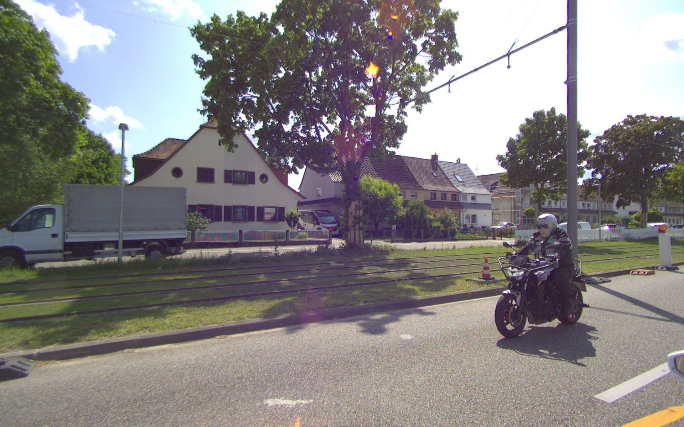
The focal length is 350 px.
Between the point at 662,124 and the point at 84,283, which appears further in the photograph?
the point at 662,124

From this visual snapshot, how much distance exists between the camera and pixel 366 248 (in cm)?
1675

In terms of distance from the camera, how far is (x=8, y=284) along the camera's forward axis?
8379 millimetres

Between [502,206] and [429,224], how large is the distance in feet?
84.9

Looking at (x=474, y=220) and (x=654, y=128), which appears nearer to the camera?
(x=654, y=128)

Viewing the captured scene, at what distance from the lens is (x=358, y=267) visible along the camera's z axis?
11.4 m

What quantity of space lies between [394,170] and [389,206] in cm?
1085

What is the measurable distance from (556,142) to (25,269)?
28298mm

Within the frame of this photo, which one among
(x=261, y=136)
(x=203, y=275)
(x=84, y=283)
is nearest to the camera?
(x=84, y=283)

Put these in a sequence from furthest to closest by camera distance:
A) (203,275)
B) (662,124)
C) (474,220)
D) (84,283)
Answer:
(474,220), (662,124), (203,275), (84,283)

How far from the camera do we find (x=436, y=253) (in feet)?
53.0

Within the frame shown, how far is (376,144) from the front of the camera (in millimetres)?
21277

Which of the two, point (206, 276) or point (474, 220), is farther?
point (474, 220)

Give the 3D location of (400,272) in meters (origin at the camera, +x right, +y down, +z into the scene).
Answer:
(1.67, 1.61, 10.53)

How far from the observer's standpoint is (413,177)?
45302 millimetres

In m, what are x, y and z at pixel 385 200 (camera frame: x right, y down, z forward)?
(4.07, -1.47, 34.90)

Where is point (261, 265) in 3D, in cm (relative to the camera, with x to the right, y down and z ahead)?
(-286, 162, 1201)

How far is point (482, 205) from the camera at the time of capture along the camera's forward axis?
161ft

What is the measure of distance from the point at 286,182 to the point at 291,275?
2370cm

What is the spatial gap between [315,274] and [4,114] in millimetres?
10801

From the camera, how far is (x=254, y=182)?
2905 centimetres

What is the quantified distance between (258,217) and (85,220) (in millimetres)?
17168

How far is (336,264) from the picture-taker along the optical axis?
11905mm
